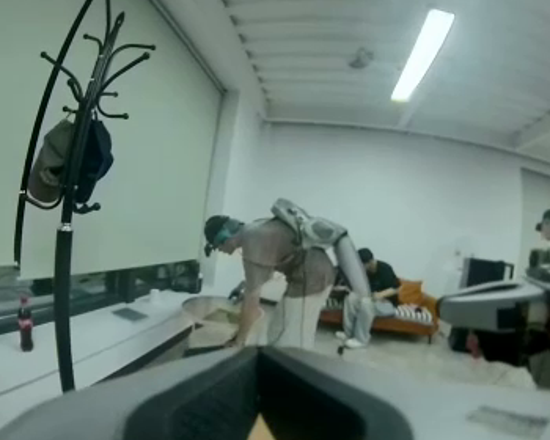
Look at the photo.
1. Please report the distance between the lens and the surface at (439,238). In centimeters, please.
292.6 cm
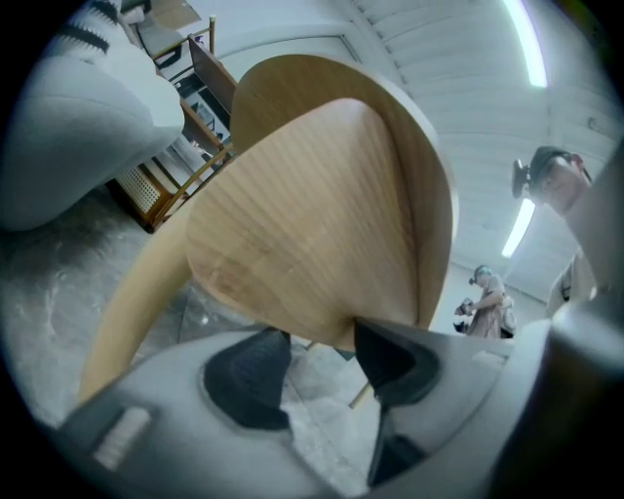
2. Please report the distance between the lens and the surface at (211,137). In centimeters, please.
43.0 cm
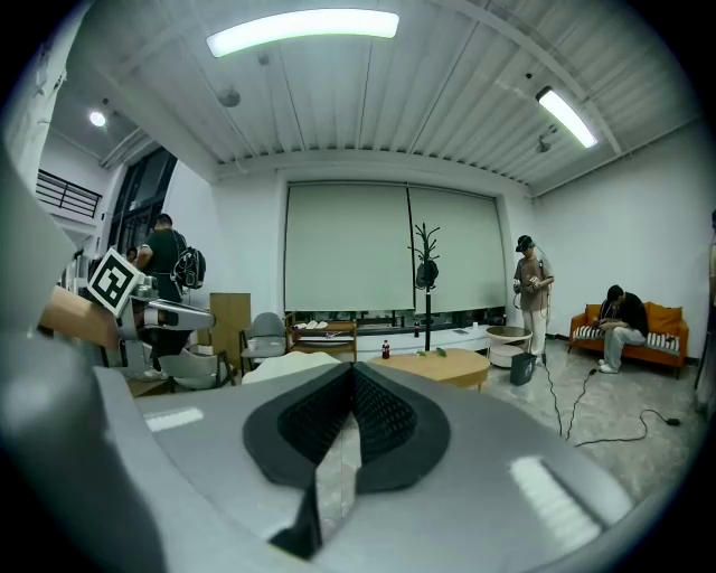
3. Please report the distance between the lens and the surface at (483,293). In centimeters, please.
226.9 cm
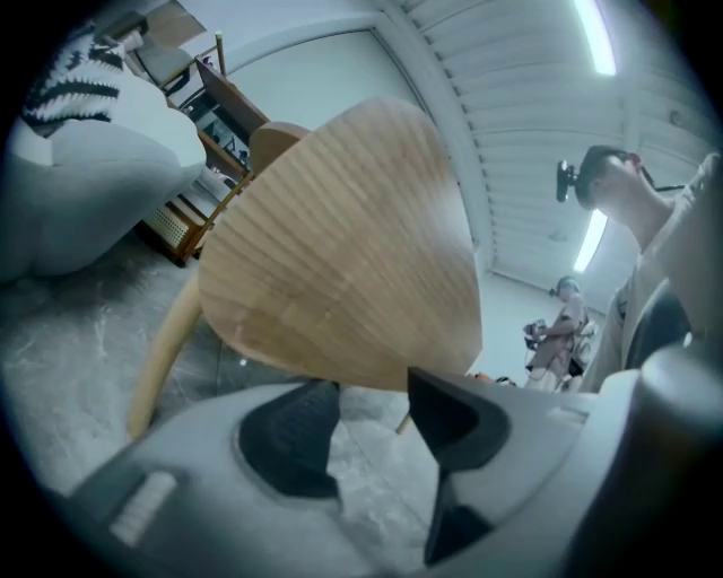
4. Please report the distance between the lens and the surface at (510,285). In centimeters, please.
301.0 cm
